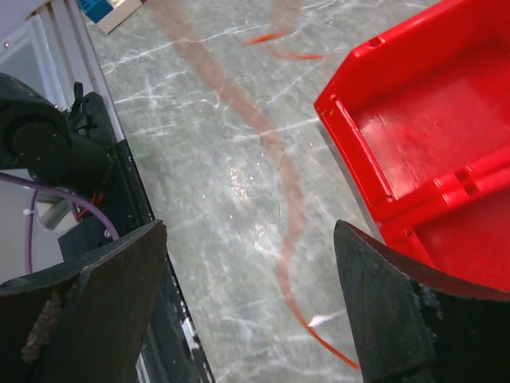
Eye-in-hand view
Q1. How far left/right must the TCP travel to sit in line with the red tray located at <413, 109>? Reply in plain English.
A1. Measured sideways from the fingers, the position of the red tray located at <413, 109> is 14.2 cm to the right.

Q2. After going 35 cm forward, am I still short of the red tray located at <413, 109>? Return a boolean.
A2. False

